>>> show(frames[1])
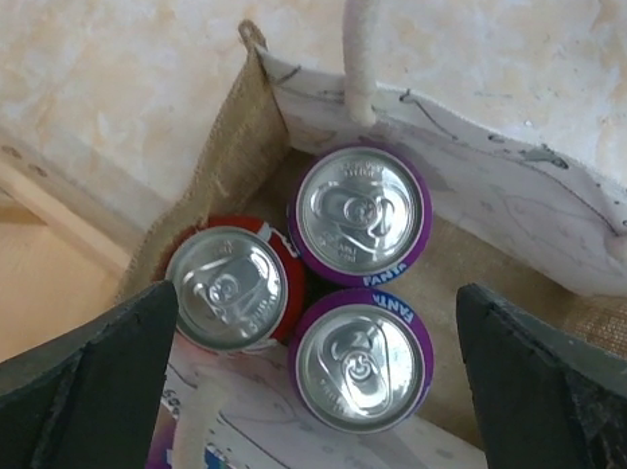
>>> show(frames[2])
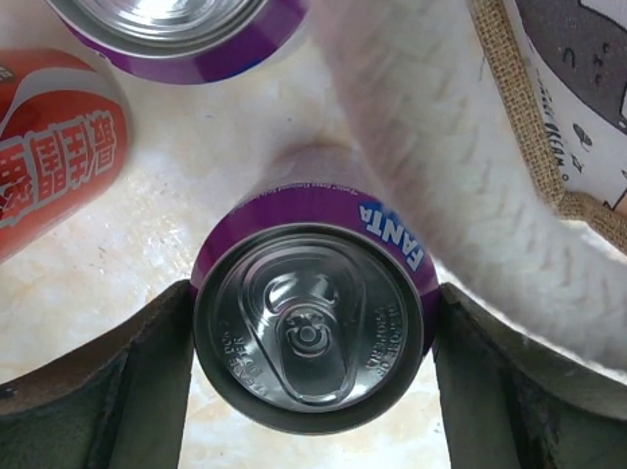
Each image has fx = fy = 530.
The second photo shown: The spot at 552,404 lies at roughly 7.1 centimetres from the camera.
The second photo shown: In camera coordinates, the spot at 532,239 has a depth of 23.4 centimetres.
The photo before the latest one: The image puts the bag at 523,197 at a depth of 24.3 centimetres.
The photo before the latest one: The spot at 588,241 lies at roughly 22.1 centimetres from the camera.
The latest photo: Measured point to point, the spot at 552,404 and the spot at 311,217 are 6.4 centimetres apart.
